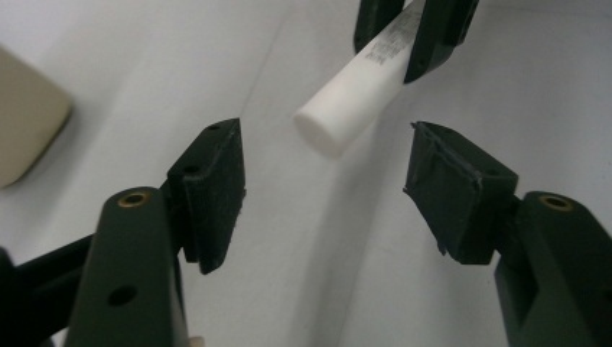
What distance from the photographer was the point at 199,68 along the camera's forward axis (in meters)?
0.212

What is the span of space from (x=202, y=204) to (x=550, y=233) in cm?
7.8

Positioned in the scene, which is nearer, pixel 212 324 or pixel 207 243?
pixel 207 243

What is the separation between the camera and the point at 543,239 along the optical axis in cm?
6.3

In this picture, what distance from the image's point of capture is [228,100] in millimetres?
198

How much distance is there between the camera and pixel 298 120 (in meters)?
0.118

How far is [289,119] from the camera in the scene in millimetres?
186

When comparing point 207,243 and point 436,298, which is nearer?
point 207,243

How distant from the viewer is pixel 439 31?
11.9 cm

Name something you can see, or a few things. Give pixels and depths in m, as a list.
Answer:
- cup (23,122): 0.188 m

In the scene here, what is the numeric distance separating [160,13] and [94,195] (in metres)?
0.146

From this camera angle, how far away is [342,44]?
7.82 inches

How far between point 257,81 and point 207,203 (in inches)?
5.41

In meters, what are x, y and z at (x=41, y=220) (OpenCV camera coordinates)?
(-0.164, 0.029, 0.192)

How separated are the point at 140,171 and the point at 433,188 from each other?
0.170 meters

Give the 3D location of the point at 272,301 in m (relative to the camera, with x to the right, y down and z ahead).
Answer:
(-0.016, 0.062, 0.151)

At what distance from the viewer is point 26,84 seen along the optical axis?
18.6 cm

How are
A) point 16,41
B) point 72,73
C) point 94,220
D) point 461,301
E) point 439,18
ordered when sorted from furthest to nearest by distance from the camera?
point 16,41 > point 72,73 > point 94,220 > point 461,301 > point 439,18
